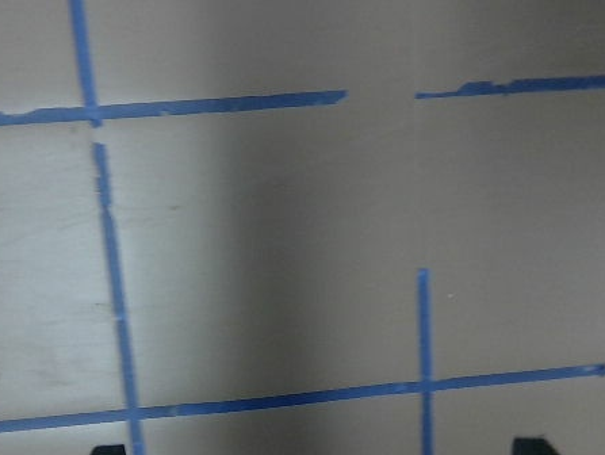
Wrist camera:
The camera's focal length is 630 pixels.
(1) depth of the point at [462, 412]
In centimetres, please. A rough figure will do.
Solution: 54 centimetres from the camera.
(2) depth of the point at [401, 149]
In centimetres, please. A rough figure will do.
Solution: 48 centimetres from the camera.
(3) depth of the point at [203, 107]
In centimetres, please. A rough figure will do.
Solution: 46 centimetres from the camera.
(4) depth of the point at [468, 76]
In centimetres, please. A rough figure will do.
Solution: 48 centimetres from the camera.
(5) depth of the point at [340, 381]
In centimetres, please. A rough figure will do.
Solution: 52 centimetres from the camera.
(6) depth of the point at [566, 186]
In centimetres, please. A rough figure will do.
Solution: 50 centimetres from the camera.
